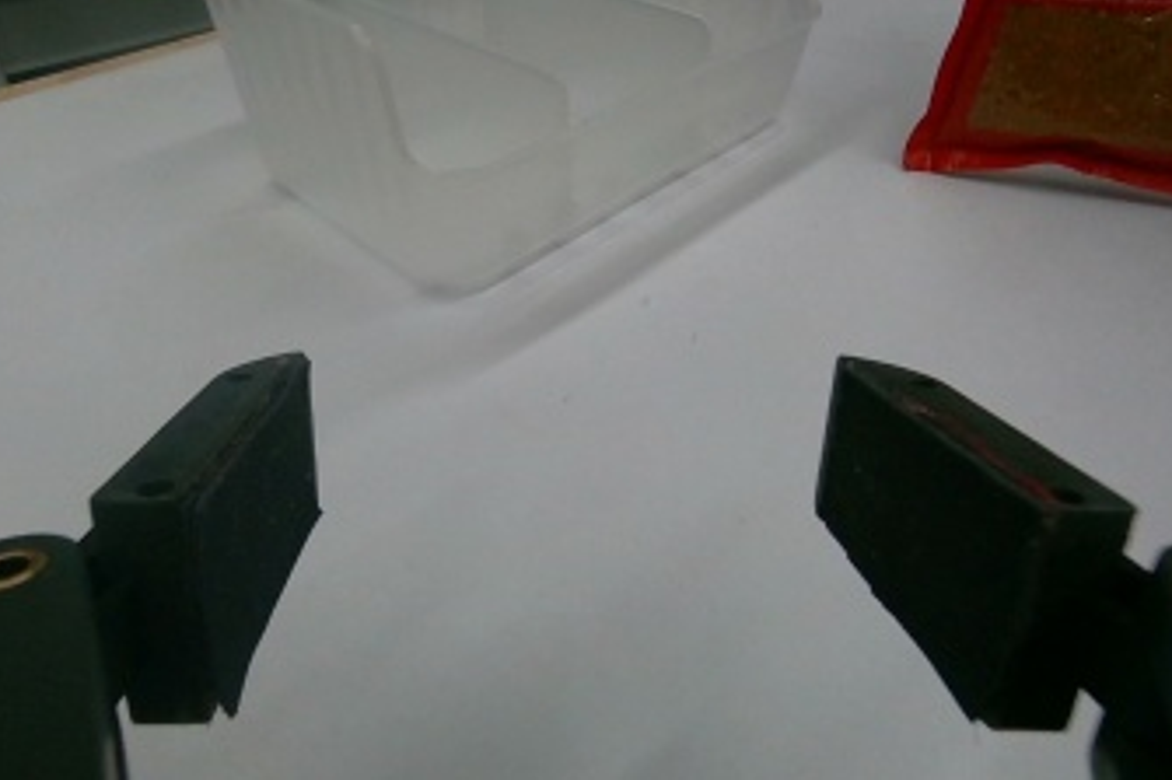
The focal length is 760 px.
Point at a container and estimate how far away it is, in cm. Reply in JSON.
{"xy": [488, 82], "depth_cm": 26.9}
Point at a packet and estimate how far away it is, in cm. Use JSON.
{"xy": [1086, 82], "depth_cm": 29.1}
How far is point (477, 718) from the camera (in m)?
0.16
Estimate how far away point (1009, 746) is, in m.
0.15
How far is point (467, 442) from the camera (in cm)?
21.8
